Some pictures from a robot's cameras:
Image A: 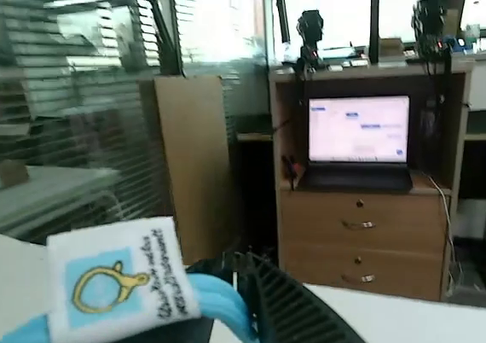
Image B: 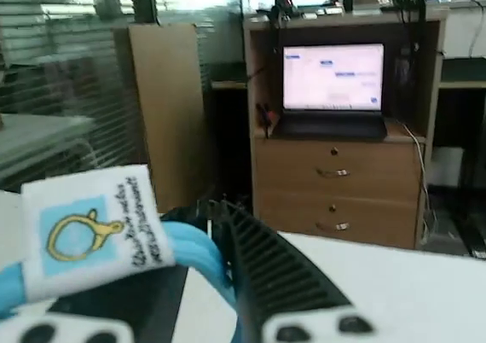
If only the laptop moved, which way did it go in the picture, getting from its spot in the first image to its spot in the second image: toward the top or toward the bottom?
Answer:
Toward the top.
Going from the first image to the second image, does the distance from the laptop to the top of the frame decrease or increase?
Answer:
Decrease.
